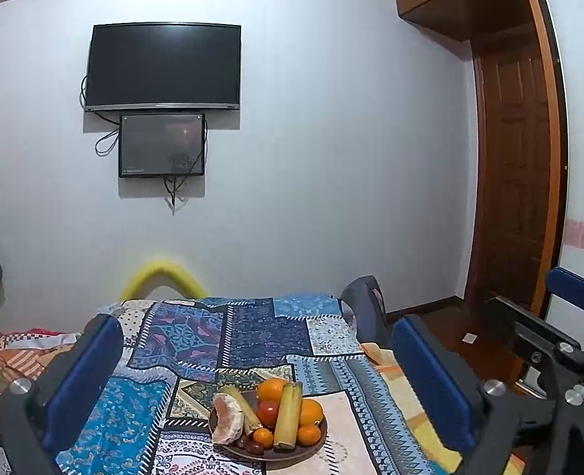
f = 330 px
Report the point-to-point distance between pixel (399,186) and pixel (152,145). I need it in centimetres. Number only.
139
Is pixel (499,8) further away from the camera than pixel (255,397)? Reply YES or NO.
YES
need distance pixel (499,8) to pixel (417,150)
I need it in centimetres. Number only.
108
Guess how far pixel (152,145) is from the lens. I need it in centimetres. Number only.
129
Say how far pixel (255,397) is from pixel (157,271). I need it in centimetres. Number only.
108
